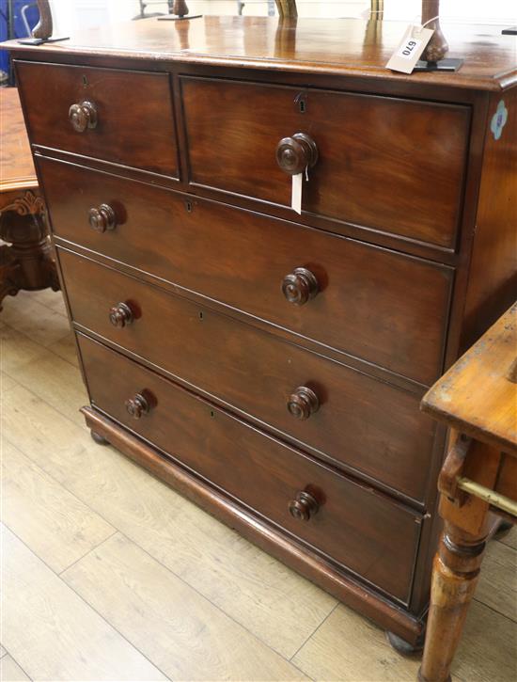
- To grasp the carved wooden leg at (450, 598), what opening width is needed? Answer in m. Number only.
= 0.06
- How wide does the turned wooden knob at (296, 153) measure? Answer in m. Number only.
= 0.06
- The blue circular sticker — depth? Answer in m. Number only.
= 1.39
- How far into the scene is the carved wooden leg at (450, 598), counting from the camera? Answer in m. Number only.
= 1.63
